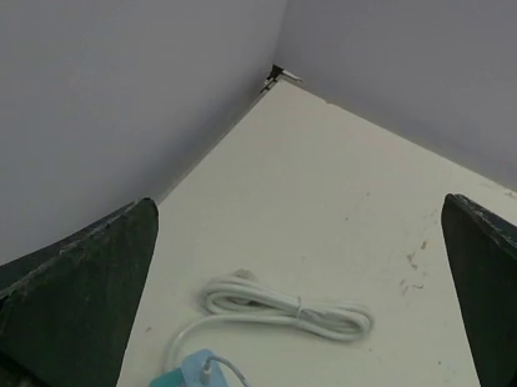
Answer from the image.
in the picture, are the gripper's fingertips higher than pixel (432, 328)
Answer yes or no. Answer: Yes
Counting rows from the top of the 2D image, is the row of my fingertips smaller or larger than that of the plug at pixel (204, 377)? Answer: Smaller
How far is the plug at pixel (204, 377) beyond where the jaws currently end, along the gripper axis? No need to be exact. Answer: 0.02 m
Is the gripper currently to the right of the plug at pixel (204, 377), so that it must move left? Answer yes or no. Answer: Yes
